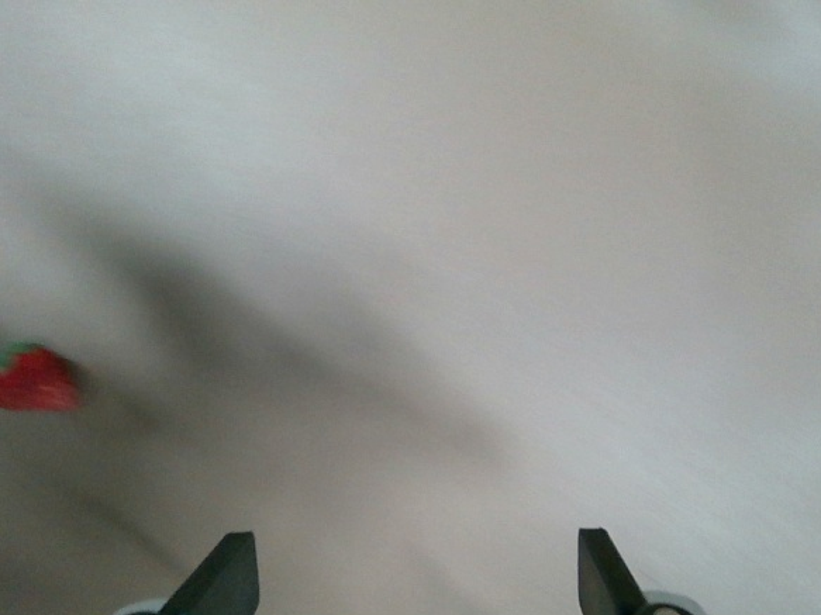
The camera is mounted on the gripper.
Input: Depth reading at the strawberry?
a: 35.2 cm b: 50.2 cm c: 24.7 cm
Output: c: 24.7 cm
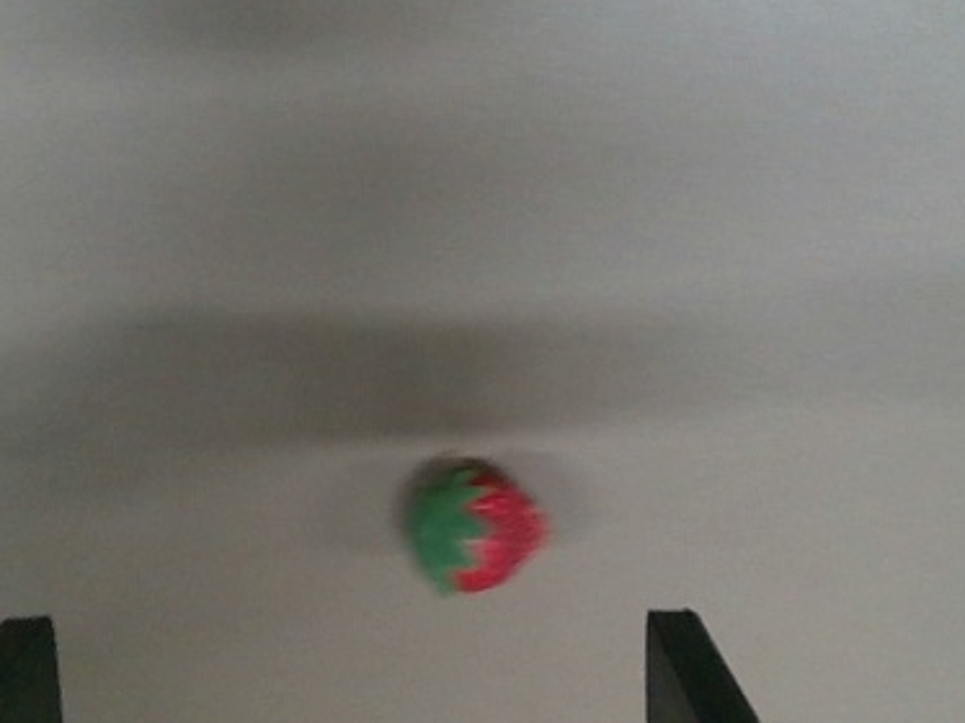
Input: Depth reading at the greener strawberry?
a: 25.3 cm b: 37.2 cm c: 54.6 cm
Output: a: 25.3 cm
